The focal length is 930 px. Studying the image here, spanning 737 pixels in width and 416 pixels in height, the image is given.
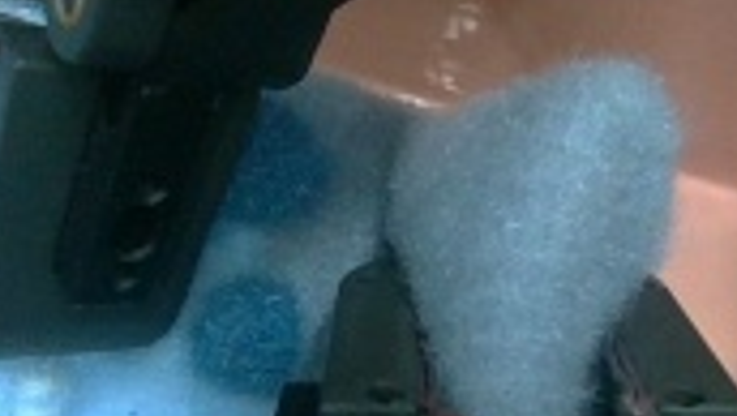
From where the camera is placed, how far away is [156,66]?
8.1cm

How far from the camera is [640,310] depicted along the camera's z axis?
0.087 metres

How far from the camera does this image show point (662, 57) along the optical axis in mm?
161

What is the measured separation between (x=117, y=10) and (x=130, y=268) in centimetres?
3.2

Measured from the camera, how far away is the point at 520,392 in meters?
0.080

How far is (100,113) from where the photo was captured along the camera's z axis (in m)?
0.086

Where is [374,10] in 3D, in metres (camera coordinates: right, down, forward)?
(0.002, -0.039, 0.192)

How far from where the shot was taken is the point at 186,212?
0.096 m

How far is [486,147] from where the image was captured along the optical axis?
0.093m

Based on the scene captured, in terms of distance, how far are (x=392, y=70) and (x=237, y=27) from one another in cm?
13.3

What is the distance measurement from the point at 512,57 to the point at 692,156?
4.1 cm

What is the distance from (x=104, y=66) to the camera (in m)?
0.079

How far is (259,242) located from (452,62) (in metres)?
0.095

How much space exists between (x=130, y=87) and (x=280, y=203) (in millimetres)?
30

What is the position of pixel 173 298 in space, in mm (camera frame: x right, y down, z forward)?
(-22, 10, 104)

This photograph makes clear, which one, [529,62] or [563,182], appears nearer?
[563,182]

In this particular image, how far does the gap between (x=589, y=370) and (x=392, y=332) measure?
18mm

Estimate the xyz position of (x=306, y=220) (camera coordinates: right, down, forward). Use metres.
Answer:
(-0.007, 0.002, 0.109)

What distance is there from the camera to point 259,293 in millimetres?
113
